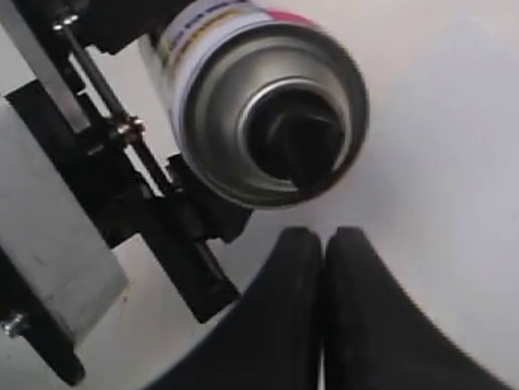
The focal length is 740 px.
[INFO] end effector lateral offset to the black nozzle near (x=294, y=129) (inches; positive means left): 0.2
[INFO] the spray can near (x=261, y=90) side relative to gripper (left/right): left
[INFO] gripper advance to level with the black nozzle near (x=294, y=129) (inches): 3.7
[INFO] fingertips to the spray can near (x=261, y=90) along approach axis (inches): 4.3
